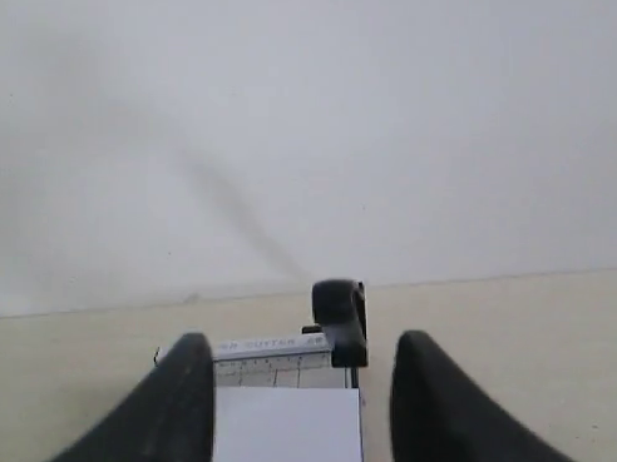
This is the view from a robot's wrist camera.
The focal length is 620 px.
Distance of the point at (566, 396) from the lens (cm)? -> Roughly 51.3cm.
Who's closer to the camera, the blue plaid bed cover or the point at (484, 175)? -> I don't see any blue plaid bed cover in this image.
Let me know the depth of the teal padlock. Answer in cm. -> The camera can't see the teal padlock from here.
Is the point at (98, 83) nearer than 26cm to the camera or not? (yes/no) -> No.
